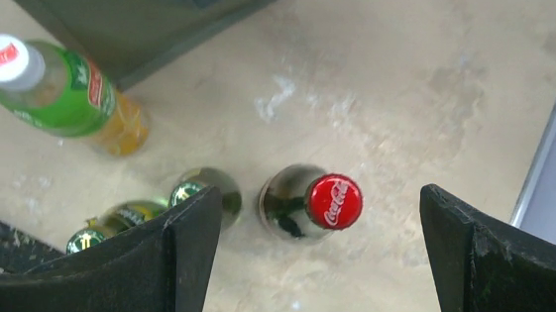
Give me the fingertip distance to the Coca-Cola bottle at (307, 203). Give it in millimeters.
40
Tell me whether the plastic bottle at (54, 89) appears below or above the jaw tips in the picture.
above
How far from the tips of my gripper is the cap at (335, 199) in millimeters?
37
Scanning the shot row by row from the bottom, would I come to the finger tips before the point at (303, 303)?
no
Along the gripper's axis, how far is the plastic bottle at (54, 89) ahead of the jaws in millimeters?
106
